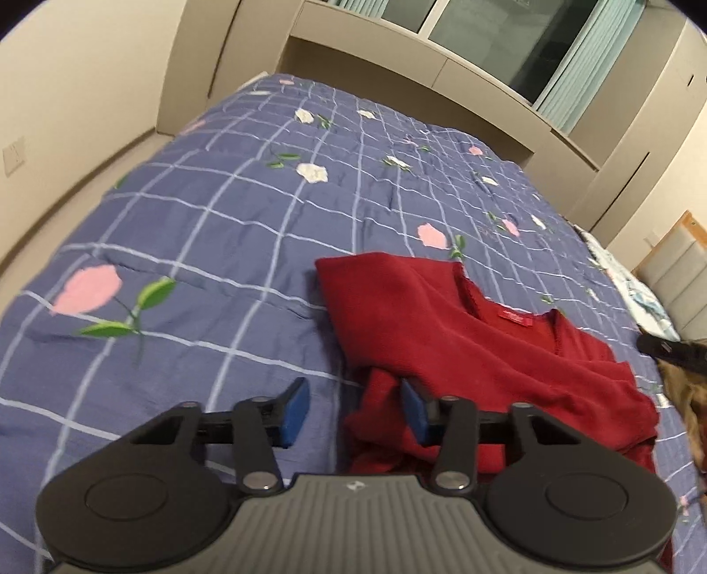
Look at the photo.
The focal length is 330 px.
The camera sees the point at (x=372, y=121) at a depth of 72.0 centimetres.
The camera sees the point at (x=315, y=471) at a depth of 15.2 centimetres.
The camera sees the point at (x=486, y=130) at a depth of 150.9 centimetres.
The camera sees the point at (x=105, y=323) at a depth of 14.9 centimetres.
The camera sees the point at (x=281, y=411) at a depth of 9.8 centimetres.
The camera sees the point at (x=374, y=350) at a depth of 18.5 centimetres.
